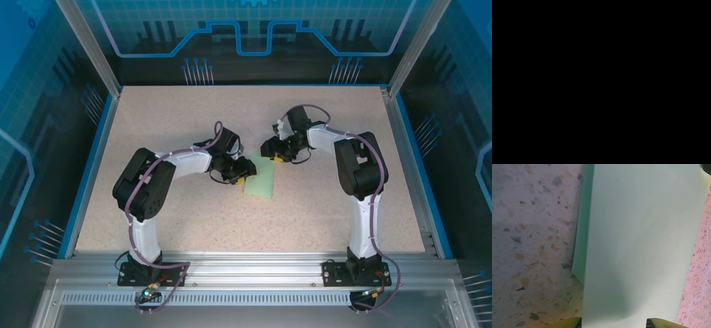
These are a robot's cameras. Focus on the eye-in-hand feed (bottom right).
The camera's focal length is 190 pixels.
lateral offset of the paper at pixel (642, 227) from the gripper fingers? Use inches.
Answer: right 0.6
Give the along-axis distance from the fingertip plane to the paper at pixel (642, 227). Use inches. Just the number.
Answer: 1.2
